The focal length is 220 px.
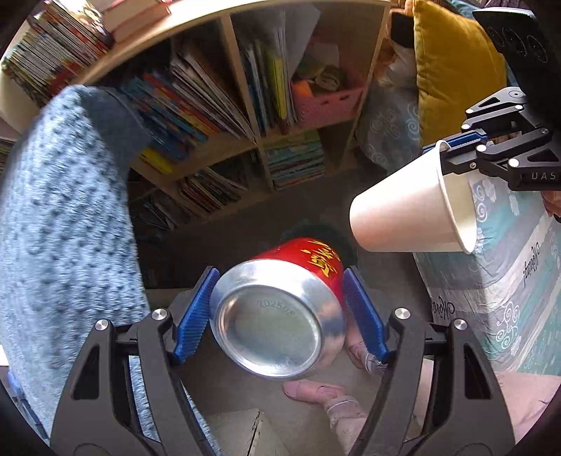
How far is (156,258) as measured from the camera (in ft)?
2.403

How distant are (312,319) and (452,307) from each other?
0.710 meters

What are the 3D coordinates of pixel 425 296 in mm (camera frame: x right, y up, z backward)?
(609, -327, -724)

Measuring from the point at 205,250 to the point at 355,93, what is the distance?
0.774 m

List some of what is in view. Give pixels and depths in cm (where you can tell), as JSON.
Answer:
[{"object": "red can", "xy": [281, 309], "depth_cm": 7.8}, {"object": "cup", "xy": [410, 218]}, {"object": "blue knitted blanket", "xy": [67, 225]}, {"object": "bookshelf", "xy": [245, 133]}]

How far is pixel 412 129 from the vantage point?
462 millimetres

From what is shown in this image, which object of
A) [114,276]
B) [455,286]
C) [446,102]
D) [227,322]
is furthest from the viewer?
[455,286]

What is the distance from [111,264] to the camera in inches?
7.76

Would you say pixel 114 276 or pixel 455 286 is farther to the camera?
pixel 455 286

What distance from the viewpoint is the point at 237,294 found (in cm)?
8.2

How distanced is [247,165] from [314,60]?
1.784 ft

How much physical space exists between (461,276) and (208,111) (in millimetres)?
765

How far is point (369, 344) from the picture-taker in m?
0.071

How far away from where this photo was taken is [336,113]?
1.633 feet

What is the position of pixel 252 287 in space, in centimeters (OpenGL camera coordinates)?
(-1.1, -2.6, -8.1)

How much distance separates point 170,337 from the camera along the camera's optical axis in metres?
0.063

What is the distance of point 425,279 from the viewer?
62.3 cm

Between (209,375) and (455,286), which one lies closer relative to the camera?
(455,286)
